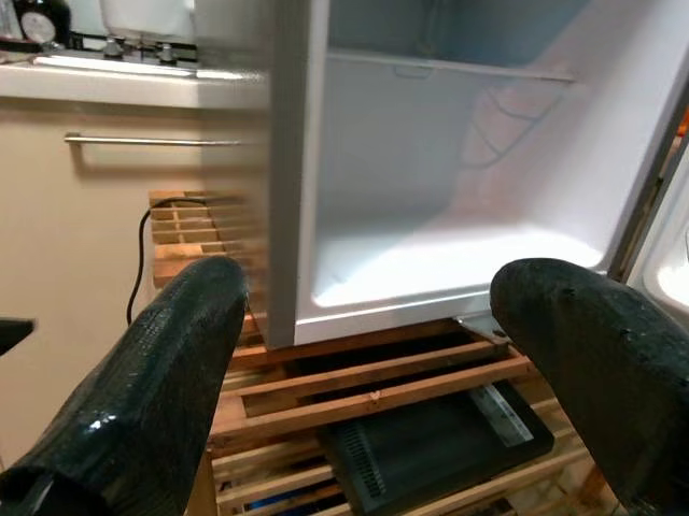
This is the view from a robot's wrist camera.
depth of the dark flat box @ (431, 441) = 47.0 cm.
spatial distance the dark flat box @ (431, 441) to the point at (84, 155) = 58.4 cm.
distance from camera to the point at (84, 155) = 60.6 cm.
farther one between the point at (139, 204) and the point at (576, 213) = The point at (139, 204).
